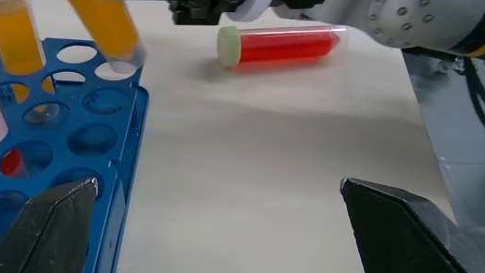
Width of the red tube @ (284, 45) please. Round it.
3 cm
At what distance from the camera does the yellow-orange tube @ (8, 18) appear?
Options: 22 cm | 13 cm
22 cm
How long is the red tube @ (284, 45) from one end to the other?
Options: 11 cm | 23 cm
11 cm
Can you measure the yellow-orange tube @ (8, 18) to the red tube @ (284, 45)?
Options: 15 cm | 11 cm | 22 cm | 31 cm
22 cm
